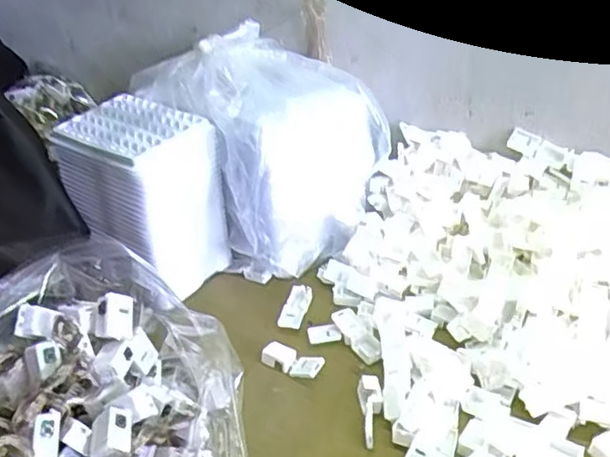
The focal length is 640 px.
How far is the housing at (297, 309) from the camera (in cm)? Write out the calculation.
Opposite edges: (305, 285), (285, 328)
True size: about 4.3 cm
Size in the image = sqrt((305 - 285)^2 + (328 - 285)^2) = 47 px
Distance from the camera = focal length * true size / size in the image = 640 * 4.3 / 47 = 58.6 cm
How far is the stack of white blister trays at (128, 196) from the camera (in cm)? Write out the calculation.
Opposite edges: (181, 110), (181, 299)
True size: about 18.0 cm
Size in the image = 299 - 110 = 189 px
Distance from the camera = focal length * true size / size in the image = 640 * 18.0 / 189 = 61.0 cm
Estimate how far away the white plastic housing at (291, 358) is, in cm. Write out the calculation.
Opposite edges: (261, 351), (319, 371)
True size: about 5.0 cm
Size in the image = sqrt((319 - 261)^2 + (371 - 351)^2) = 61 px
Distance from the camera = focal length * true size / size in the image = 640 * 5.0 / 61 = 52.5 cm
